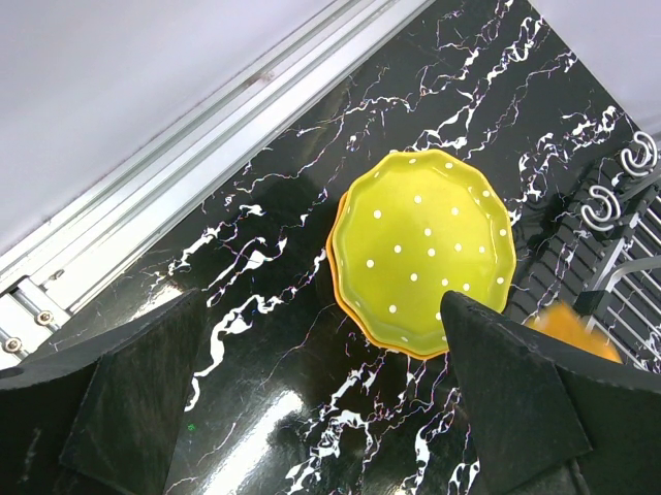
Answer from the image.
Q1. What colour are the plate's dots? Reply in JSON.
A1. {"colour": "white"}

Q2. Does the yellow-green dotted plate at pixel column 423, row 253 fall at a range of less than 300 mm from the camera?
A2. no

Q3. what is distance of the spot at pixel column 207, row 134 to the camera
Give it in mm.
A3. ~402 mm

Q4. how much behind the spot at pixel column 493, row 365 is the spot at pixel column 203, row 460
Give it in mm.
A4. ~233 mm

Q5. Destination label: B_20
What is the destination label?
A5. The destination label is B_20.

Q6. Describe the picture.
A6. A yellow-green plate with white dots sits on top of an orange-edged one on a black marble-patterned surface, with a metal wire rack to the right, a metal rail to the left and two dark gripper fingers in front.

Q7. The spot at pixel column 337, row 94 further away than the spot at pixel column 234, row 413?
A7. yes

